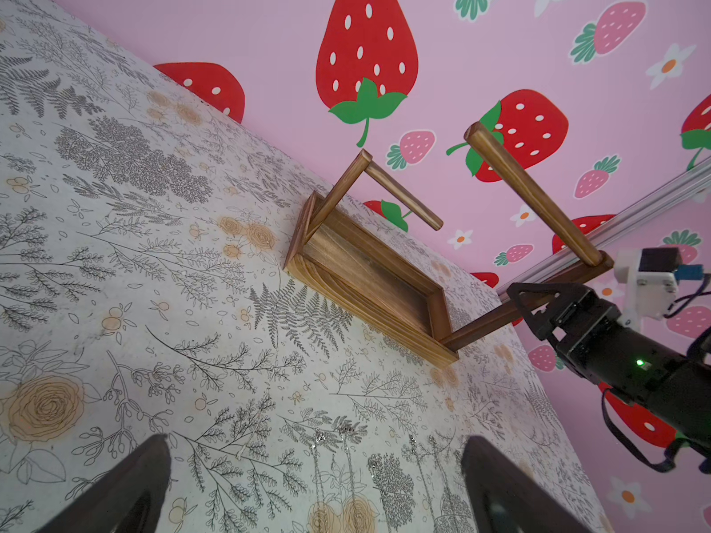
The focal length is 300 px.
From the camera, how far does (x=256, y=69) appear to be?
1.576ft

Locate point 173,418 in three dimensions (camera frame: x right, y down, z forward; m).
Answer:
(-0.137, 0.107, 0.207)

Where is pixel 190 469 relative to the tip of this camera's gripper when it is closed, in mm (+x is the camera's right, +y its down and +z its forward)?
(-108, 83, 104)

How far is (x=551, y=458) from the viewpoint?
0.51 m

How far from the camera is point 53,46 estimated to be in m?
0.33

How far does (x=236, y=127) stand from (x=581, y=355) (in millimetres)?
545

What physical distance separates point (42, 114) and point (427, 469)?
532 millimetres

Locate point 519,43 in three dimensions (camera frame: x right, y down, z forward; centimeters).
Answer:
(26.3, -33.9, 53.1)

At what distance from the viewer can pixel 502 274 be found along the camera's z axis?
0.91 metres

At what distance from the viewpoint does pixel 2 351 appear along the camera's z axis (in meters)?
0.17

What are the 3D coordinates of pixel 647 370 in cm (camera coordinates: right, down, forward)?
(26.4, 8.9, 30.1)

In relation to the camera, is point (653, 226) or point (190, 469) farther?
point (653, 226)

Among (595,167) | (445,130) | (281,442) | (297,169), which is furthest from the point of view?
(595,167)

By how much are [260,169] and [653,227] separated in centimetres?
88.4

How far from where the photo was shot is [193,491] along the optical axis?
192mm

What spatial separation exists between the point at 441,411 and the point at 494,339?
29.0 cm

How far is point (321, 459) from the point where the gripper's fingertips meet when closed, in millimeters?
205

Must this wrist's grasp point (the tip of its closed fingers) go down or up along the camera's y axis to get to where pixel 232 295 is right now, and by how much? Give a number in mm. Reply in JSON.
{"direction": "up", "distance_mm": 25}

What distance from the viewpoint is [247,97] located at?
49.9cm

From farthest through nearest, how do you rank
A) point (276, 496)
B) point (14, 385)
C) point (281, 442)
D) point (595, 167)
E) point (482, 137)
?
point (595, 167)
point (482, 137)
point (281, 442)
point (276, 496)
point (14, 385)

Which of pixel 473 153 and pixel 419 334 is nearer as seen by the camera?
pixel 419 334

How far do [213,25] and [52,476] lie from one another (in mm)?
537

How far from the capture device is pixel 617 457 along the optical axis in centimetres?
65.6

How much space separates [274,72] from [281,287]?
0.35m

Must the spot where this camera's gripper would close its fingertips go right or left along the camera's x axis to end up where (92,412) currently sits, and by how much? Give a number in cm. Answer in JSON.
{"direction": "left", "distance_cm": 16.7}

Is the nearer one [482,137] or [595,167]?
[482,137]

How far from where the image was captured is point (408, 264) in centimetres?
52.6
